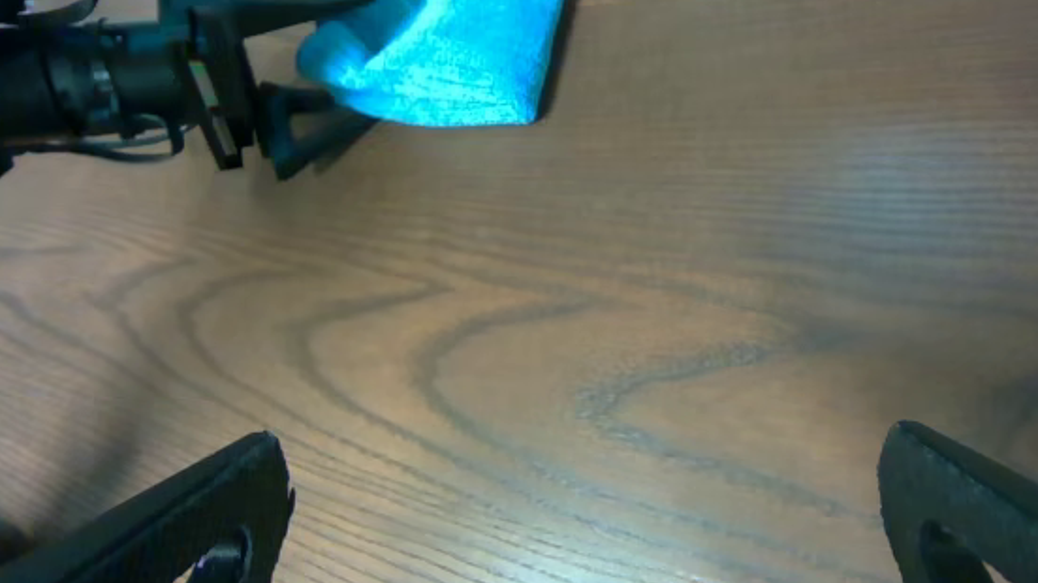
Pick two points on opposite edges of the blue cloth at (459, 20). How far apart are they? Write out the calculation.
True size ≈ 13.1 cm
Edge pixels: (330, 20), (555, 20)
Apparent size = 555 − 330 = 225 px
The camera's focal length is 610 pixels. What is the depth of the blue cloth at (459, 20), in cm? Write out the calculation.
Depth = focal length × true size ÷ apparent size = 610 × 13.1 ÷ 225 = 35.5 cm
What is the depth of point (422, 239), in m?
0.338
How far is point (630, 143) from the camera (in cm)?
30.5
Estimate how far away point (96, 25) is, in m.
0.297
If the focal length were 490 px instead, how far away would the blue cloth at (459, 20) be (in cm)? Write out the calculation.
Depth = focal length × true size ÷ apparent size = 490 × 13.1 ÷ 225 = 28.5 cm
